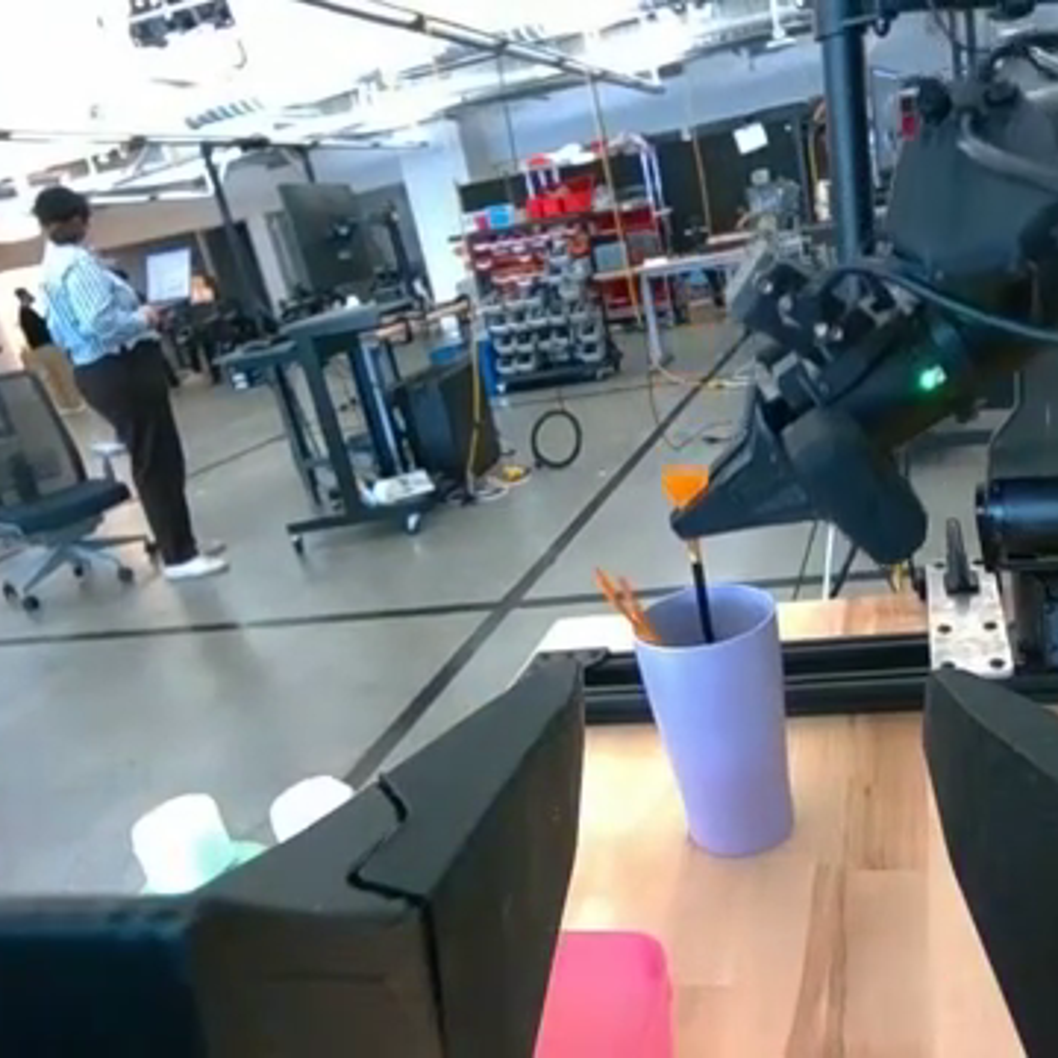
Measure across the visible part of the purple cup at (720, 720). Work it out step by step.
Real span: about 6.4 cm
Endpoints: (659, 728), (782, 714)
Apparent span = sqrt((782 - 659)^2 + (728 - 714)^2) = 124 px
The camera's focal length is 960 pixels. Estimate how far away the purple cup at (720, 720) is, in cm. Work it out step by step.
Distance = focal length * real span / apparent span = 960 * 6.4 / 124 = 49.5 cm
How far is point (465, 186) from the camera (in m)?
5.259
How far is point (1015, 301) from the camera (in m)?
0.368
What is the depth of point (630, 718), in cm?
66.7
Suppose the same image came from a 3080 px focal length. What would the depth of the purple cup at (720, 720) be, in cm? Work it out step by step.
Distance = focal length * real span / apparent span = 3080 * 6.4 / 124 = 159.0 cm
